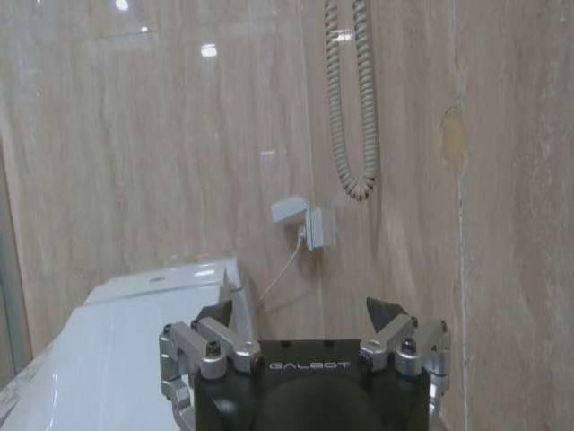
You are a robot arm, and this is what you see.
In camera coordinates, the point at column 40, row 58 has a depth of 100.2 cm.
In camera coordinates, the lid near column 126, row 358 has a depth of 58.1 cm.
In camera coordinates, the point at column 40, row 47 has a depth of 100.3 cm.
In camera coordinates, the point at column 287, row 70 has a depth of 101.1 cm.
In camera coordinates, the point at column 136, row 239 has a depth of 101.5 cm.
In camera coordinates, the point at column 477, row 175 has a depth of 19.9 cm.
